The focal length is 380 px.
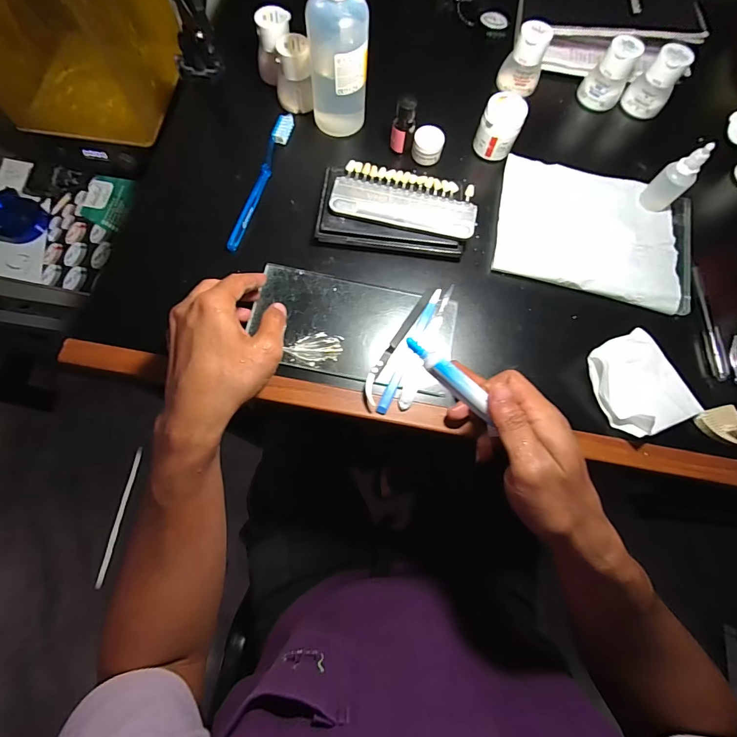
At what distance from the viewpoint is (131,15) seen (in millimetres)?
649

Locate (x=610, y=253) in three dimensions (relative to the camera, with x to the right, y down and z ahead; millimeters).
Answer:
(254, -122, 401)

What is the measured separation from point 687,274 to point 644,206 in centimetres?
9.0

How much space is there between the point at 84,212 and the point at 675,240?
82.9cm

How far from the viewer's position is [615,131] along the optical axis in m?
0.510

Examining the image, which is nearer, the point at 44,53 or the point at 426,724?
the point at 426,724

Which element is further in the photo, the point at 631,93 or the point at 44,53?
the point at 44,53

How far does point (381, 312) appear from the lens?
15.00 inches

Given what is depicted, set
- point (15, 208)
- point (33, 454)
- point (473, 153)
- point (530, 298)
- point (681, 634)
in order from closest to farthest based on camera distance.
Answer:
point (681, 634) < point (530, 298) < point (473, 153) < point (15, 208) < point (33, 454)

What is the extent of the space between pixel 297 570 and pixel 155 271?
44.5cm

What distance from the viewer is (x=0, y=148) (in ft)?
2.052

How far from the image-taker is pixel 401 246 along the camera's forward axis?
0.399 metres

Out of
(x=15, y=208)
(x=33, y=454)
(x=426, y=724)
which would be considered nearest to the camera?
(x=426, y=724)

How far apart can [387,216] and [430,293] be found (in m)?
0.090

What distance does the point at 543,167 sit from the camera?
0.432 meters

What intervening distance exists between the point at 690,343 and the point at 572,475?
0.269 metres

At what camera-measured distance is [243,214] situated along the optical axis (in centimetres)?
39.9

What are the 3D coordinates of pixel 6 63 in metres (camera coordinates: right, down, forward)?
(-0.567, -0.478, 0.573)

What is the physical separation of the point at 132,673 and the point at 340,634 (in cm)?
16.0

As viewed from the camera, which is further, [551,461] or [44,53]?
[44,53]

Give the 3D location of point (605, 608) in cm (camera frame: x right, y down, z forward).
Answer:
(17.2, 17.4, 28.3)

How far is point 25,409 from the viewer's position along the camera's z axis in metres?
1.058

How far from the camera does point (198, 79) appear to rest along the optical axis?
47.1cm
